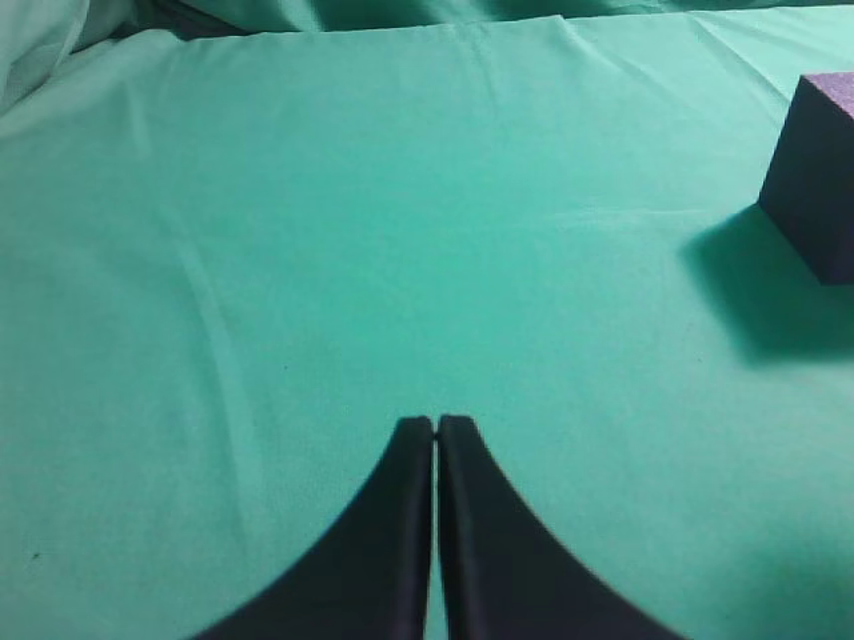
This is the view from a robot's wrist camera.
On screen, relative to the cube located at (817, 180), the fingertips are lower.
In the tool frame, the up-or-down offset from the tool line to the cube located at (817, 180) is 1.0 centimeters up.
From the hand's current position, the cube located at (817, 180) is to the right.
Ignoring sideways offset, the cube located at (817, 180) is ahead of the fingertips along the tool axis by 22.6 centimeters.
